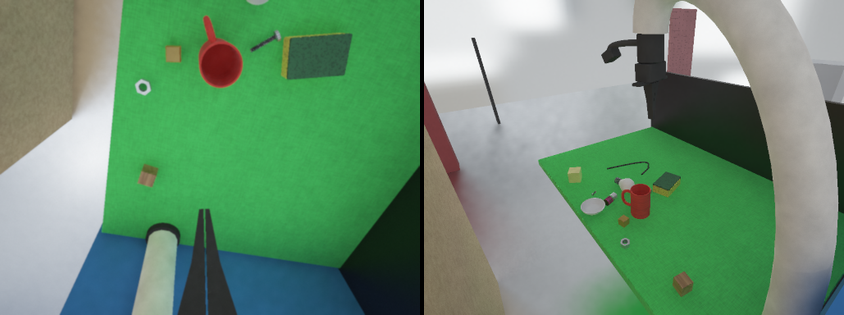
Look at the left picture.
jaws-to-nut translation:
11.5 centimetres left, 1.5 centimetres up and 34.5 centimetres forward.
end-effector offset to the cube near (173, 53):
4.7 centimetres left, 7.9 centimetres up and 32.9 centimetres forward.
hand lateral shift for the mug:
3.3 centimetres right.
